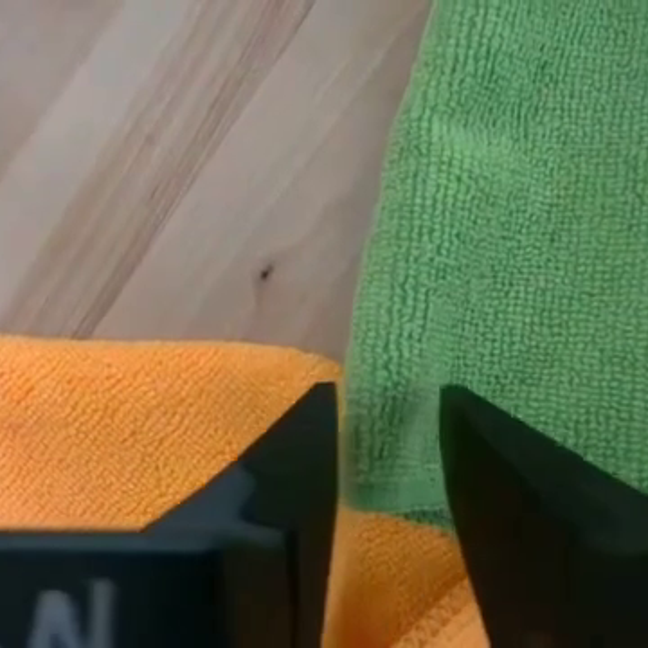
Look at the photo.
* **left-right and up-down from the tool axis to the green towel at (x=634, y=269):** 2.2 in right; 0.9 in up
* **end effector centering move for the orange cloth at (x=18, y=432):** 3.1 in left; 0.4 in down
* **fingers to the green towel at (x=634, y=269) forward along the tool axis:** 1.0 in
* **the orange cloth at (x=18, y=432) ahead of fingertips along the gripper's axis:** 0.6 in
